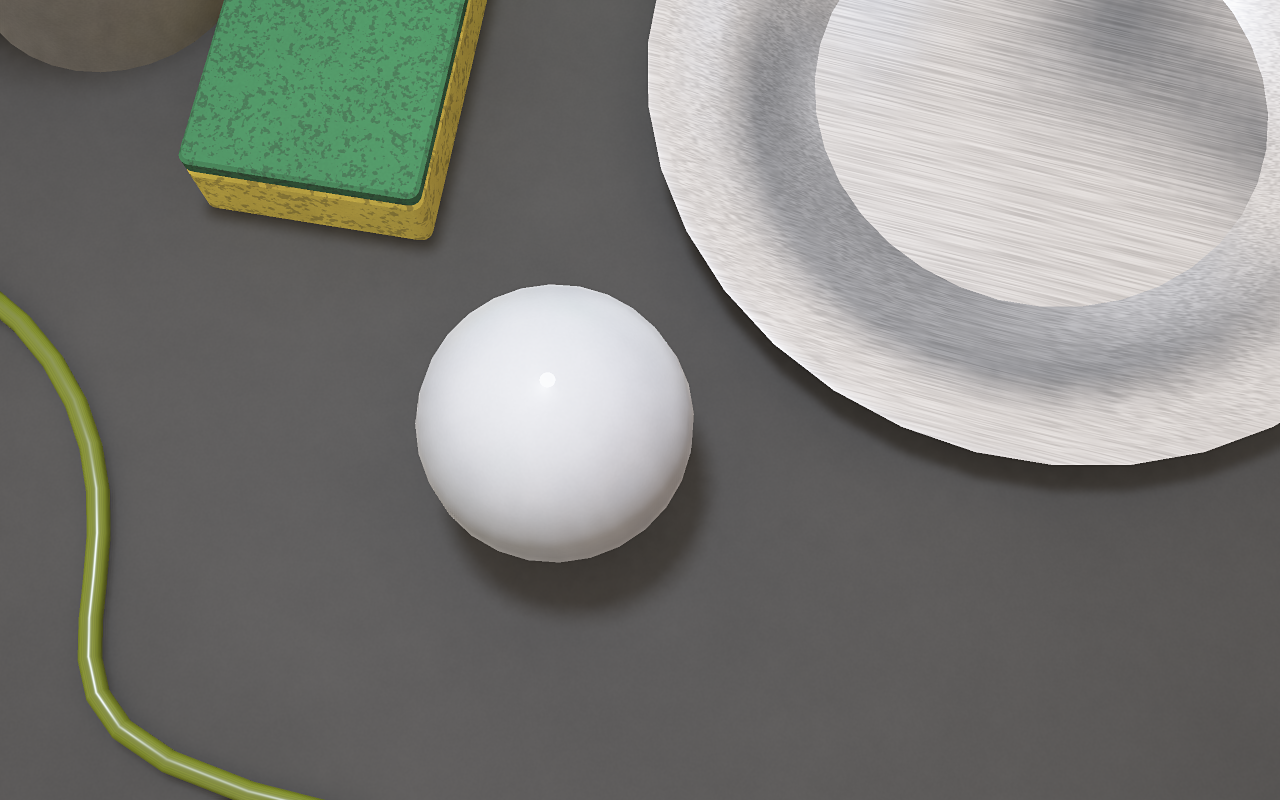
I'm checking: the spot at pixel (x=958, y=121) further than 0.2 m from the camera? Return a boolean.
True
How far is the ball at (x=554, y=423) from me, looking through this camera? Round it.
0.31 m
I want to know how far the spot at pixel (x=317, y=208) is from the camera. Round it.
0.39 m
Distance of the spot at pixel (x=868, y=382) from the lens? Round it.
0.37 m
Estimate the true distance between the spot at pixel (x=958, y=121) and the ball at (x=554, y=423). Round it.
0.16 m
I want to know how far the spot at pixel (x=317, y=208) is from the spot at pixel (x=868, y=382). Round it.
0.15 m
